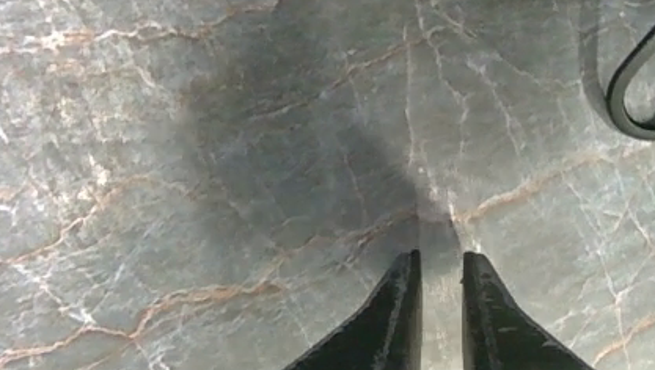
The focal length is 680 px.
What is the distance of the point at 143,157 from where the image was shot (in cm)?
13.8

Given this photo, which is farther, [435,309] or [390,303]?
[435,309]

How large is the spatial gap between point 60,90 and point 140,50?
16mm

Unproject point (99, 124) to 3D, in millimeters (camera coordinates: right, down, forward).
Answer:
(-41, -11, 135)

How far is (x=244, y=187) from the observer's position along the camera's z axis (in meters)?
0.142

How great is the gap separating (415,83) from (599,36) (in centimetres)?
4.3

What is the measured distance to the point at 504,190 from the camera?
15.1cm

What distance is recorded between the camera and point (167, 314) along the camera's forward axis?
0.148 meters

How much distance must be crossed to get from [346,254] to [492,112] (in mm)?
45

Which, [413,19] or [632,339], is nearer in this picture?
[413,19]

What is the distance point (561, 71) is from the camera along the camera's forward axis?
0.474 feet

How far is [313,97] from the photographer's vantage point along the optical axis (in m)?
0.139

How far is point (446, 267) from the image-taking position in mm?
154

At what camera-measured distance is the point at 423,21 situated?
0.450 ft

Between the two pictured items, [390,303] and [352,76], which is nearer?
[390,303]

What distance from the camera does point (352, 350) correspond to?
0.093 metres

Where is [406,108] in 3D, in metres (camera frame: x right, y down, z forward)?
(0.017, -0.016, 0.142)

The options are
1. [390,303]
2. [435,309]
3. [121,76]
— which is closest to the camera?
[390,303]

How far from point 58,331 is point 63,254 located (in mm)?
16

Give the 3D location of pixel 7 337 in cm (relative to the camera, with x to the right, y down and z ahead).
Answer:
(-6.1, 3.0, 14.5)

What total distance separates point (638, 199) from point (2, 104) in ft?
0.447

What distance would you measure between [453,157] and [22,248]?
8.6cm

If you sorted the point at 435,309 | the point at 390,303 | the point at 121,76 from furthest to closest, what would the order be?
the point at 435,309
the point at 121,76
the point at 390,303
